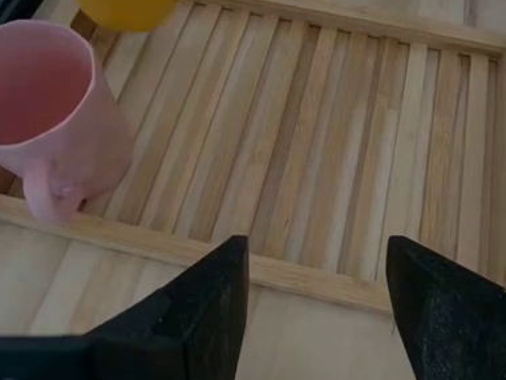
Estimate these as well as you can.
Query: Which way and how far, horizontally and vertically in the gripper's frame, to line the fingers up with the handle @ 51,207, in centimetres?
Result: left: 14.5 centimetres; down: 4.0 centimetres
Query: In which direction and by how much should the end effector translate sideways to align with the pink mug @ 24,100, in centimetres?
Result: left: 18.2 centimetres
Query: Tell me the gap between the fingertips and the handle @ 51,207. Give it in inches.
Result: 7.8 inches
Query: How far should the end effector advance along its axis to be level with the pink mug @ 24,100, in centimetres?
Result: 18.4 centimetres
